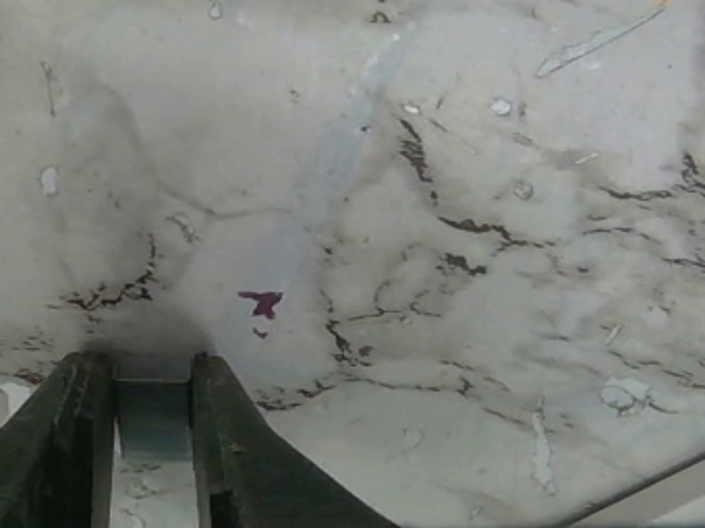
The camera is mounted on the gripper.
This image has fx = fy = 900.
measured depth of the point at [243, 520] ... 3.1 in
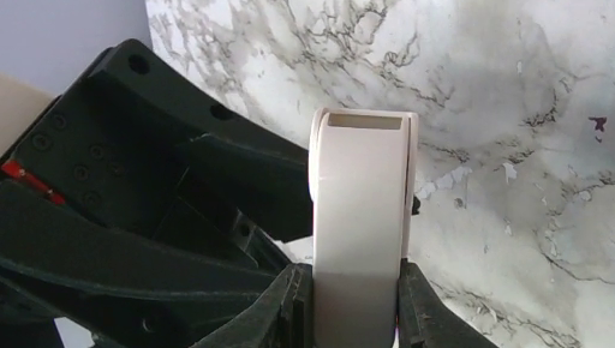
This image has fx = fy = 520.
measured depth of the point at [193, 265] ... 6.4 in
